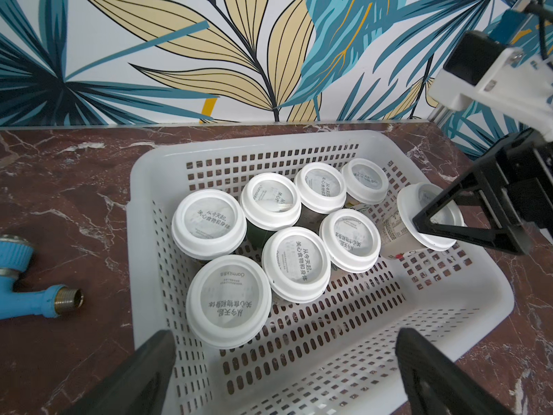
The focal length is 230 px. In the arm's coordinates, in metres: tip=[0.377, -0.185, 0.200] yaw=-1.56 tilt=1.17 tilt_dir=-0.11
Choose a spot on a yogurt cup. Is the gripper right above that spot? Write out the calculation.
Yogurt cup: pixel (228, 297)
Going straight down, the gripper lands at: (236, 380)
Error right in the picture ≈ -0.020 m
Error up in the picture ≈ 0.050 m
Picture right, in the arm's axes = (cos(yaw), sin(yaw)) = (cos(-1.56), sin(-1.56)) = (0.011, -1.000)
Picture up, in the arm's axes = (-sin(yaw), cos(yaw)) = (1.000, 0.011)
Move = error right × picture right + error up × picture up = -0.020 × (0.011, -1.000) + 0.050 × (1.000, 0.011) = (0.050, 0.021) m
New position = tip + move = (0.377, -0.185) + (0.050, 0.021) = (0.427, -0.164) m
Length of the move = √(0.050² + 0.021²) = 0.054 m
Lined up (within 0.02 m)? 0.054 ≥ 0.02, so no
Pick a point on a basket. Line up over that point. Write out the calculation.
Basket: pixel (318, 363)
Going straight down, the gripper lands at: (236, 380)
Error right in the picture ≈ 0.085 m
Error up in the picture ≈ 0.015 m
Picture right, in the arm's axes = (cos(yaw), sin(yaw)) = (cos(-1.56), sin(-1.56)) = (0.011, -1.000)
Picture up, in the arm's axes = (-sin(yaw), cos(yaw)) = (1.000, 0.011)
Move = error right × picture right + error up × picture up = 0.085 × (0.011, -1.000) + 0.015 × (1.000, 0.011) = (0.016, -0.085) m
New position = tip + move = (0.377, -0.185) + (0.016, -0.085) = (0.393, -0.270) m
Length of the move = √(0.016² + (-0.085)²) = 0.086 m
Lined up to begin with (within 0.02 m)? 0.086 ≥ 0.02, so no
